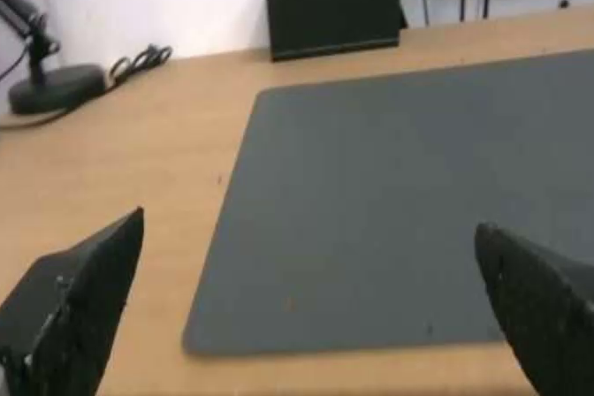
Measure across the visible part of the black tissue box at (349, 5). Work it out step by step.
Actual size ≈ 19.1 cm
Opposite edges: (268, 16), (398, 0)
Size in the image = sqrt((398 - 268)^2 + (16 - 0)^2) = 131 px
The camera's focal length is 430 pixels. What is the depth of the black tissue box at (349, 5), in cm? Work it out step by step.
Distance = focal length * actual size / size in the image = 430 * 19.1 / 131 = 62.7 cm
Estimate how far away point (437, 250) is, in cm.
25.3
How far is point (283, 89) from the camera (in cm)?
53.2
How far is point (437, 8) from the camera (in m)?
2.757
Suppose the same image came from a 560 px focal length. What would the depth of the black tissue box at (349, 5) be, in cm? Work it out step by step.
Distance = focal length * actual size / size in the image = 560 * 19.1 / 131 = 81.6 cm
